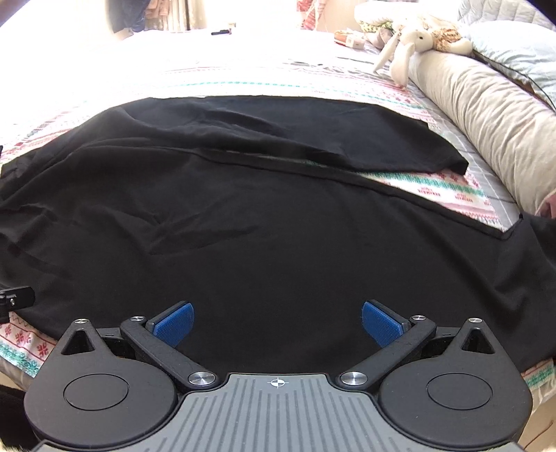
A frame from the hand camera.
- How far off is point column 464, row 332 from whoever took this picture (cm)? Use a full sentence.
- Point column 464, row 332 lies at roughly 6.9 centimetres from the camera.
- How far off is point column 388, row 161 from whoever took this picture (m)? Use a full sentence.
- The distance between the lens and point column 388, row 161 is 0.345 metres.
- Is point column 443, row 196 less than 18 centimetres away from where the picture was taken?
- no
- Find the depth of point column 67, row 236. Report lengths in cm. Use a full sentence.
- In camera coordinates, point column 67, row 236 has a depth of 22.5 centimetres.
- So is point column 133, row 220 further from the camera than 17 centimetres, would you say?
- yes
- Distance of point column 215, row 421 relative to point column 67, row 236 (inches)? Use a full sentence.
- As the crow flies, point column 67, row 236 to point column 215, row 421 is 11.7 inches.
